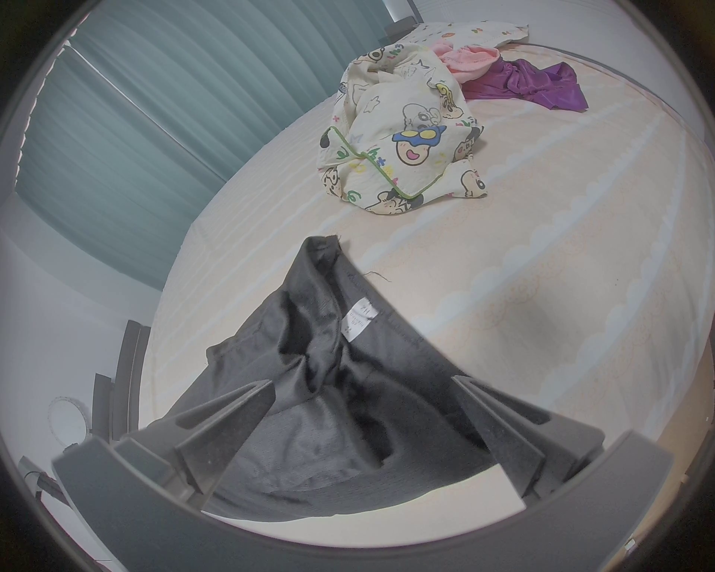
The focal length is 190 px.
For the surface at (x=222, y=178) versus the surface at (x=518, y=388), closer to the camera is the surface at (x=518, y=388).
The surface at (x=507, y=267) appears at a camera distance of 11.0 centimetres.
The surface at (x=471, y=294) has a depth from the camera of 11.6 centimetres.
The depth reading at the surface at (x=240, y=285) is 26.7 centimetres.
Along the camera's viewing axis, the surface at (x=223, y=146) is 101.7 centimetres out.
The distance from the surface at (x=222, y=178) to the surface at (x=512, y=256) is 176.2 centimetres.
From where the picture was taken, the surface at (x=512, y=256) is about 11.1 centimetres away.
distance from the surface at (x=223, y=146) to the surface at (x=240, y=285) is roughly 146.4 centimetres
